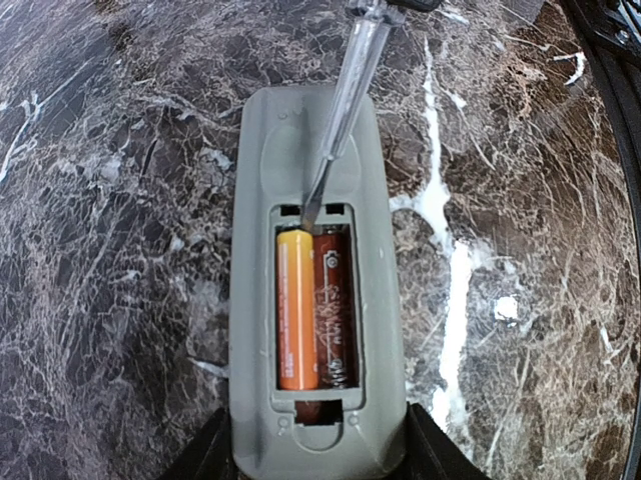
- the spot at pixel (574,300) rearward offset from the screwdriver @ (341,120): 2.7 centimeters.
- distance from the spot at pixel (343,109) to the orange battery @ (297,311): 5.2 centimeters.
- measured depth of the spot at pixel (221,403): 9.9 centimeters.
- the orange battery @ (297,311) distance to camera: 8.8 centimeters.
